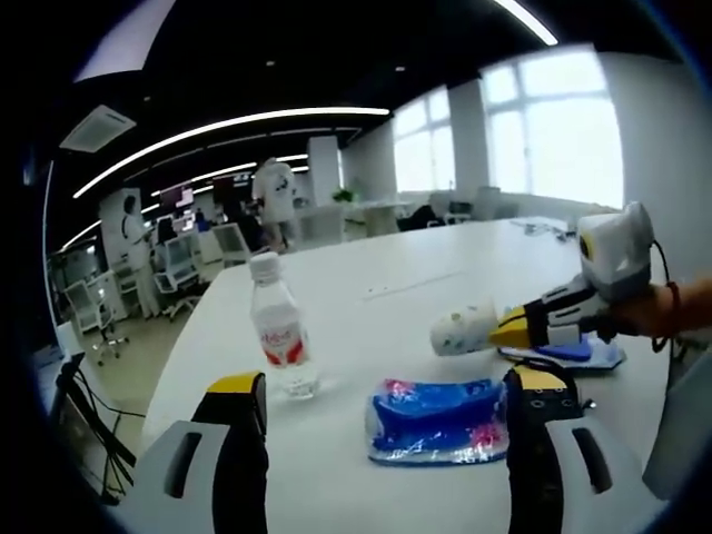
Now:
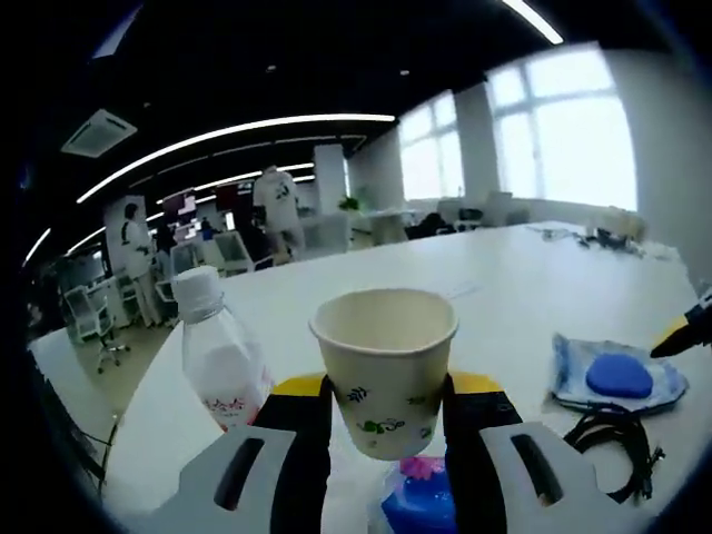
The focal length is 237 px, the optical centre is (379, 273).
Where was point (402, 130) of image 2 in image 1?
[396, 124]
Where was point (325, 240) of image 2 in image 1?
[319, 231]
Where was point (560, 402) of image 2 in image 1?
[504, 355]
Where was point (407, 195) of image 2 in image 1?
[400, 187]
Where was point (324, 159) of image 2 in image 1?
[318, 151]
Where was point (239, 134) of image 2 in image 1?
[236, 126]
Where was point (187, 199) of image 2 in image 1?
[185, 192]
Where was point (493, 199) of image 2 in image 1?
[482, 193]
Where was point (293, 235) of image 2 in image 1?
[289, 226]
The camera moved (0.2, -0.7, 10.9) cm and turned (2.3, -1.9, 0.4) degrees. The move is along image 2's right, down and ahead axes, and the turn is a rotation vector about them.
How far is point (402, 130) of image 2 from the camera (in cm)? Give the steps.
Same point in image 1: (396, 124)
Lens distortion: too large to triangulate
Depth by eye ≈ 407.5 cm
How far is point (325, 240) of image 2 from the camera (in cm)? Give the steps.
Same point in image 1: (319, 231)
Lens distortion: small
With the camera's turn undone = (319, 231) rotated by (-2.3, 1.9, -0.4) degrees = (327, 241)
Disparity in x = 327 - 325 = 2 px, too small to triangulate
Depth by eye ≈ 220.5 cm
